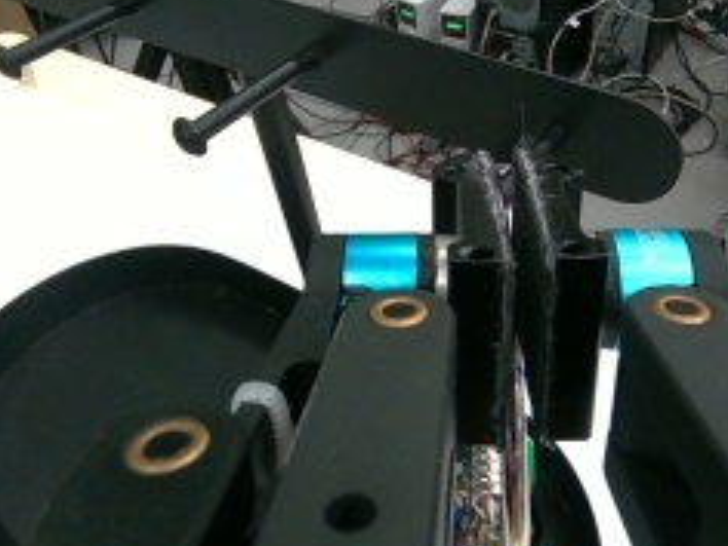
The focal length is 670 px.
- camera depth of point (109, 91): 55 centimeters.
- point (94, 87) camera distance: 55 centimeters.
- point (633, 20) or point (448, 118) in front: Point (448, 118).
